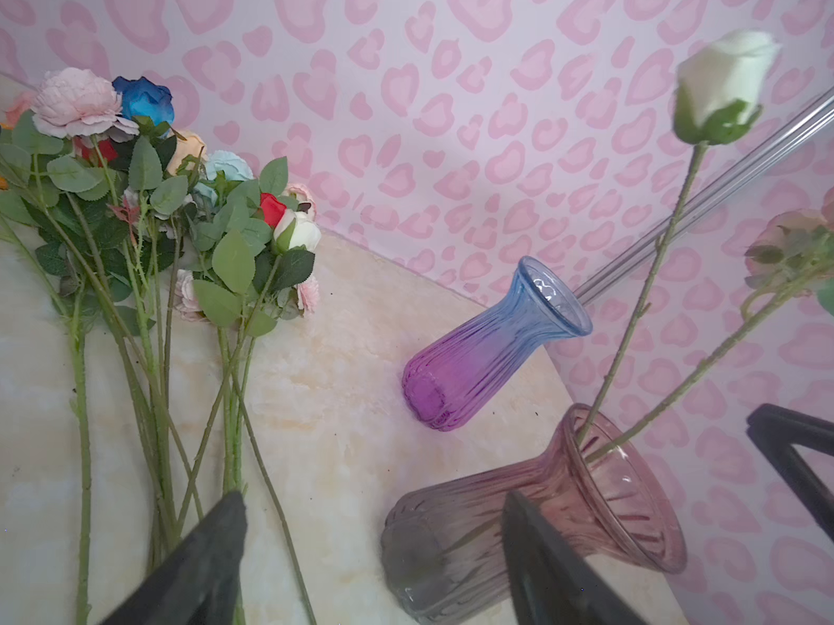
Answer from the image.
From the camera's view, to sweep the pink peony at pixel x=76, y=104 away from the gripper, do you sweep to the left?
Yes

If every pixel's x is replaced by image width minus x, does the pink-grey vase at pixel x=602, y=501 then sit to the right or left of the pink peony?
Left

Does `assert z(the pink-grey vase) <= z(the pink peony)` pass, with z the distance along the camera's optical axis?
Yes

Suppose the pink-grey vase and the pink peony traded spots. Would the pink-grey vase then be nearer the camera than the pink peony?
No

